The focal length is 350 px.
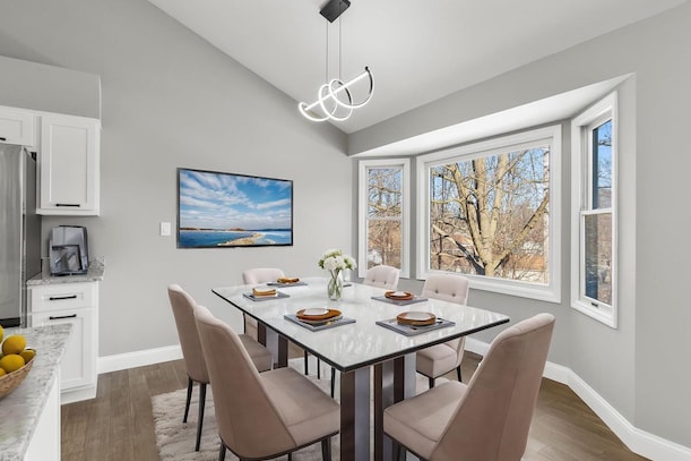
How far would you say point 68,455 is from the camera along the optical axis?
1.97 m

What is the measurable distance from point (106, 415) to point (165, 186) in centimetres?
201

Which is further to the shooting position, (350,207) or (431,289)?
(350,207)

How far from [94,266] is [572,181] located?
164 inches

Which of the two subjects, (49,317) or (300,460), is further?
(49,317)

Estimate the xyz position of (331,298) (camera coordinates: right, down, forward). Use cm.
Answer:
(-9, 46, 233)

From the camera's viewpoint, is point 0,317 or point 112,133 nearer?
point 0,317

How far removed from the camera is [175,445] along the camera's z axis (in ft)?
6.72

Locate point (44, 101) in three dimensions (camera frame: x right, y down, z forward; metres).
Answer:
(-2.33, -1.00, 2.65)

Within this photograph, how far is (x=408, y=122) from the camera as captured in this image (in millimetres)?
3705

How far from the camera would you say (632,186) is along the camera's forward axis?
216cm

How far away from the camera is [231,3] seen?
3057 mm

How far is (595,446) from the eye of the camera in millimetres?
2116

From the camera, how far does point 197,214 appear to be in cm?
358

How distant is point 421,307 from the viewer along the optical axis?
2147mm

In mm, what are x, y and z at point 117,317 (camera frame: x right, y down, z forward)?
(-2125, 810, 3192)

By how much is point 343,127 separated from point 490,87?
205 centimetres

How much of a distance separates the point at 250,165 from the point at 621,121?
3300 millimetres

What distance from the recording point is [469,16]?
2.42 metres

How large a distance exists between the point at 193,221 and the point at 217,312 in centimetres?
101

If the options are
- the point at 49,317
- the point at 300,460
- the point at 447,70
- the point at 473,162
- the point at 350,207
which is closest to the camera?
the point at 300,460

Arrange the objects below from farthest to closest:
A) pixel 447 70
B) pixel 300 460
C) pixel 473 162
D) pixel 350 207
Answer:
pixel 350 207, pixel 473 162, pixel 447 70, pixel 300 460

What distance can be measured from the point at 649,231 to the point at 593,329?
36.2 inches
